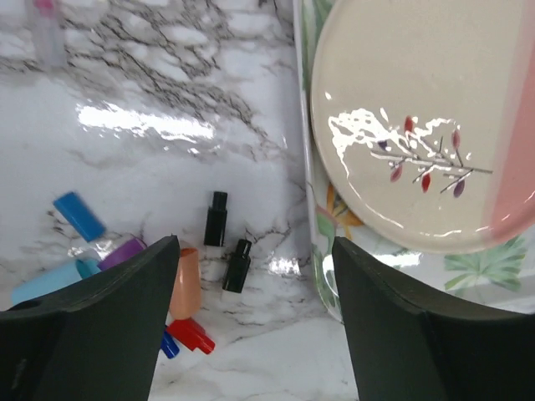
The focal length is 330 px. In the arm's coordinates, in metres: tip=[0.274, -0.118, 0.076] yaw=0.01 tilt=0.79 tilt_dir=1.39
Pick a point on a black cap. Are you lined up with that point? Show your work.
Black cap: at (240, 259)
Spot straight below the gripper: (240, 222)
Gap right in the picture ≈ -0.001 m
Gap up in the picture ≈ -0.022 m
Picture right, in the arm's axes = (cos(yaw), sin(yaw)) = (cos(0.01), sin(0.01)) = (1.000, 0.010)
Picture up, in the arm's axes = (-sin(yaw), cos(yaw)) = (-0.010, 1.000)
Move = gap right × picture right + gap up × picture up = -0.001 × (1.000, 0.010) + (-0.022) × (-0.010, 1.000) = (-0.001, -0.022) m
Target = tip + move = (0.274, -0.118) + (-0.001, -0.022) = (0.273, -0.140) m
Length of the move = √((-0.001)² + (-0.022)²) = 0.022 m
Lined up (within 0.02 m)? 0.022 ≥ 0.02, so no
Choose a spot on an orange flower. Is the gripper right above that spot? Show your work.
Orange flower: at (337, 208)
Spot straight below the gripper: (240, 222)
Gap right in the picture ≈ 0.065 m
Gap up in the picture ≈ 0.008 m
Picture right, in the arm's axes = (cos(yaw), sin(yaw)) = (cos(0.01), sin(0.01)) = (1.000, 0.010)
Picture up, in the arm's axes = (-sin(yaw), cos(yaw)) = (-0.010, 1.000)
Move = gap right × picture right + gap up × picture up = 0.065 × (1.000, 0.010) + 0.008 × (-0.010, 1.000) = (0.065, 0.009) m
Target = tip + move = (0.274, -0.118) + (0.065, 0.009) = (0.339, -0.109) m
Length of the move = √(0.065² + 0.009²) = 0.066 m
Lined up (within 0.02 m)? 0.066 ≥ 0.02, so no
